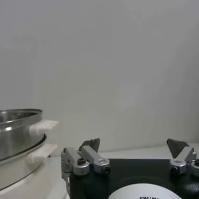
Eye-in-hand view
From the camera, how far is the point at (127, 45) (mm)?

660

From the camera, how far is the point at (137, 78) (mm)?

670

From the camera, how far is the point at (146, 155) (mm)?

626

